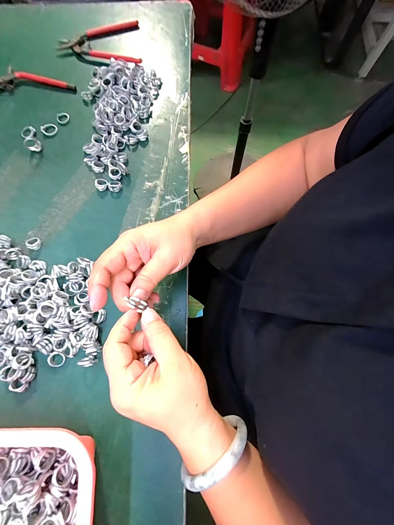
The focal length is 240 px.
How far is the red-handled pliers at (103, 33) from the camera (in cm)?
41.8
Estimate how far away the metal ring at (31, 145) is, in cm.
35.9
